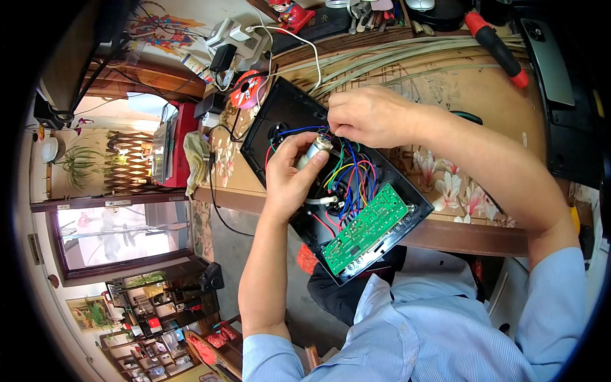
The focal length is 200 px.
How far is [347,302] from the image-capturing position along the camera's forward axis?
531mm

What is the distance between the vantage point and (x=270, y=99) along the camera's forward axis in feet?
1.196

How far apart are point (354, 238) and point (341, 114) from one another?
0.541ft

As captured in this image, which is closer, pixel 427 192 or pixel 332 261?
pixel 427 192

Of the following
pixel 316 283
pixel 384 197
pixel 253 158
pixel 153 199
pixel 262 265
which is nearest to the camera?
pixel 384 197

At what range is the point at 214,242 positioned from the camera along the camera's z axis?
71.76 inches

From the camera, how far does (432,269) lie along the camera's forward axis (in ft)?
1.217

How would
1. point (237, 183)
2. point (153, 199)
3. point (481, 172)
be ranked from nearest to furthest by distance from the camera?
1. point (481, 172)
2. point (237, 183)
3. point (153, 199)

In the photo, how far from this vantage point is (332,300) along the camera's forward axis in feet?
1.893

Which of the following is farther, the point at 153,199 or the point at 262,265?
the point at 153,199

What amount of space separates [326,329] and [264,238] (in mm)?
1244

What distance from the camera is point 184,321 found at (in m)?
1.617

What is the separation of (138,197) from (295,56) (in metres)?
2.008

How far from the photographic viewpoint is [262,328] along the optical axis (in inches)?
10.15

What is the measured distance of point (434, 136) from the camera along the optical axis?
177 mm

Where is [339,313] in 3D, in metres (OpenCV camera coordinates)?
(0.073, 0.385, 0.553)

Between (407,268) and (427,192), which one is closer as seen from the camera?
(427,192)

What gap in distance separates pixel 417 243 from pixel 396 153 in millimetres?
144

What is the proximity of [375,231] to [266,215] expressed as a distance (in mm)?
155

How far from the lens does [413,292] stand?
0.331m

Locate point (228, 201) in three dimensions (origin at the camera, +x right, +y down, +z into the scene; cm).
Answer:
(-23.6, 1.8, 48.6)

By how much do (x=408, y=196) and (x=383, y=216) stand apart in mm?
48

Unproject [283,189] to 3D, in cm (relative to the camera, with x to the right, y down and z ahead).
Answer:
(-4.6, -0.7, 26.5)
